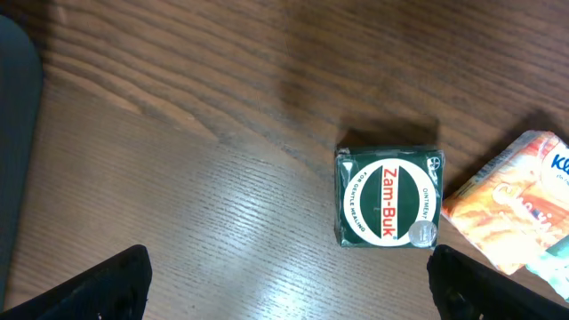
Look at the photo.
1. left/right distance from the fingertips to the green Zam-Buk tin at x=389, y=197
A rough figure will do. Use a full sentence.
Relative to the jaws, the side-to-side position of the green Zam-Buk tin at x=389, y=197 is 0.06m right.
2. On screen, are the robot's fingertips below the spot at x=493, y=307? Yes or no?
No.
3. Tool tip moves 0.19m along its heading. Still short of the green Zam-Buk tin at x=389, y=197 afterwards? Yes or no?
No
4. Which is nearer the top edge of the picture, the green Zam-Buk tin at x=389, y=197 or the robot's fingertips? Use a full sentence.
The green Zam-Buk tin at x=389, y=197 is nearer the top of the picture than the robot's fingertips.
